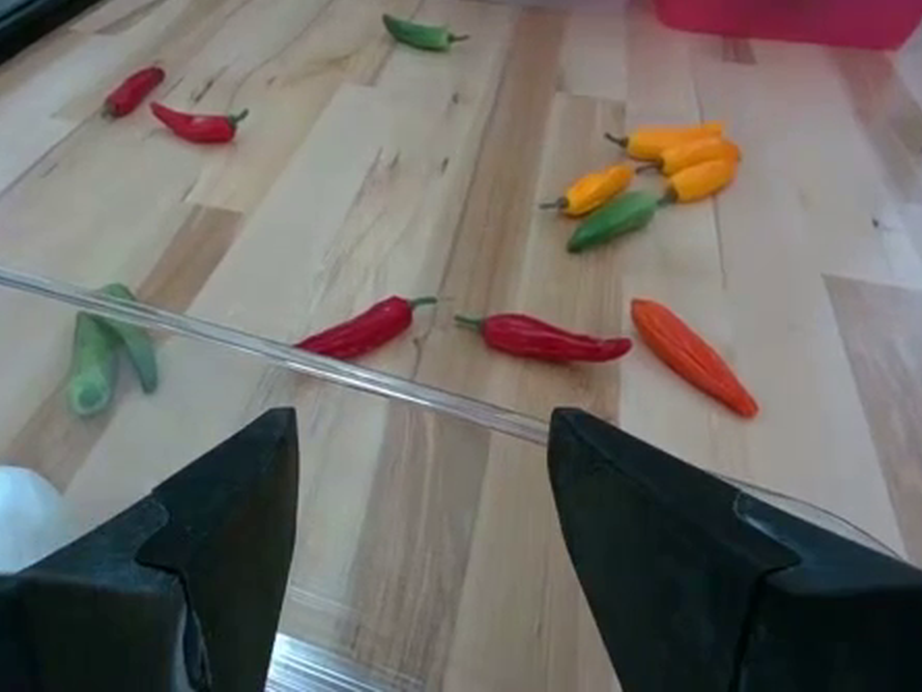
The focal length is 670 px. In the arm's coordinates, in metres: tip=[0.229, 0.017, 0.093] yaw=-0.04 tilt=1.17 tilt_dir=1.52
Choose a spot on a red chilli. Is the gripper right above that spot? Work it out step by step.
Red chilli: at (519, 336)
Where the gripper would land: (388, 677)
Offset right in the picture ≈ 0.052 m
Offset up in the picture ≈ 0.120 m
Picture right, in the arm's axes = (cos(yaw), sin(yaw)) = (cos(-0.04), sin(-0.04)) = (0.999, -0.040)
Picture up, in the arm's axes = (-sin(yaw), cos(yaw)) = (0.040, 0.999)
Move = offset right × picture right + offset up × picture up = 0.052 × (0.999, -0.040) + 0.120 × (0.040, 0.999) = (0.057, 0.118) m
New position = tip + move = (0.229, 0.017) + (0.057, 0.118) = (0.286, 0.135) m
Distance to move = √(0.057² + 0.118²) = 0.131 m
Lined up (within 0.02 m)? 0.131 ≥ 0.02, so no
